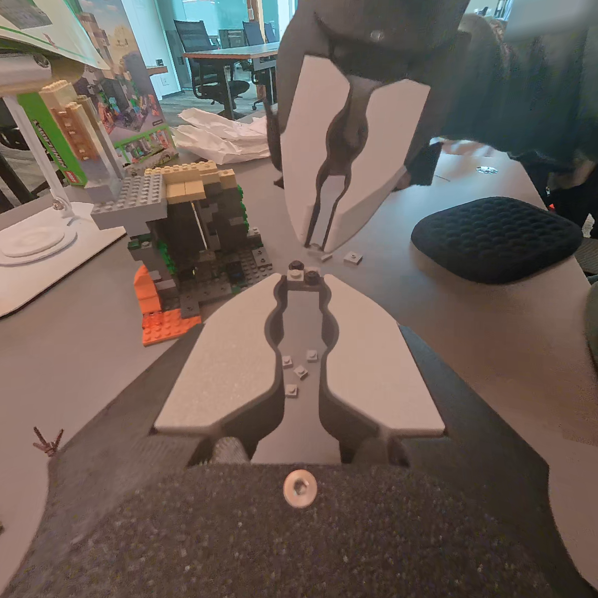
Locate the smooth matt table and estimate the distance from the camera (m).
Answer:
(82,360), 0.228 m

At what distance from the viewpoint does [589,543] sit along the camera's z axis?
0.136 metres

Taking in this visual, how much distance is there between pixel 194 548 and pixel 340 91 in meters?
0.172

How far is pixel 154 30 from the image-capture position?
4.610 meters

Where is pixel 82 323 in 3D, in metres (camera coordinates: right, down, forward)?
(-0.197, 0.022, 0.257)

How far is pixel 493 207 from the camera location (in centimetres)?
34.8

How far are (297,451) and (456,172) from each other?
0.531 metres

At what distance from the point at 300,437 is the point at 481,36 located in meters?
0.312

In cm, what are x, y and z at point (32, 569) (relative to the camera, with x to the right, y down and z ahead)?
(-4.1, 4.2, 4.4)

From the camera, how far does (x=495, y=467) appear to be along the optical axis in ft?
0.182

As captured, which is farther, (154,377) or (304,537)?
(154,377)

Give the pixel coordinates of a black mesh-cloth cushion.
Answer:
(497, 239)

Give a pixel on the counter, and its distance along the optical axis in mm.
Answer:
(422, 325), 241 mm

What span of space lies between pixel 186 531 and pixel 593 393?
27.0 centimetres

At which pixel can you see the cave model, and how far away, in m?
(193, 239), 0.307 m

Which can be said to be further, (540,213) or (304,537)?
(540,213)

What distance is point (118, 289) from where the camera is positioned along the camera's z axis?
29.0 centimetres

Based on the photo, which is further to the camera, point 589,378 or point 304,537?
point 589,378

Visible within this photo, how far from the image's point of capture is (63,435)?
186mm

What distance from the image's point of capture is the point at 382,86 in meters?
0.134

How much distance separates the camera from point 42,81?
0.300 meters
